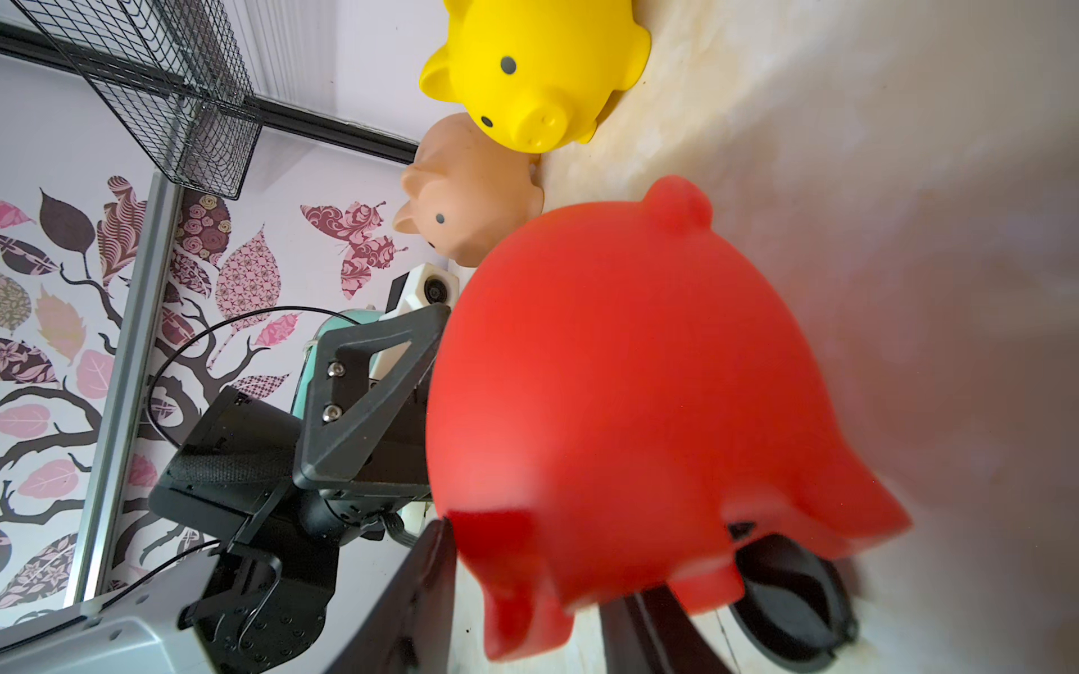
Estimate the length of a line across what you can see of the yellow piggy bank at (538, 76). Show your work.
Actual span ≈ 12.2 cm
Edge pixels: (421, 76), (639, 76)
Apparent span = 639 − 421 = 218 px
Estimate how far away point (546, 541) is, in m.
0.074
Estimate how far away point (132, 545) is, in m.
0.560
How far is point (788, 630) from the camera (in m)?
0.109
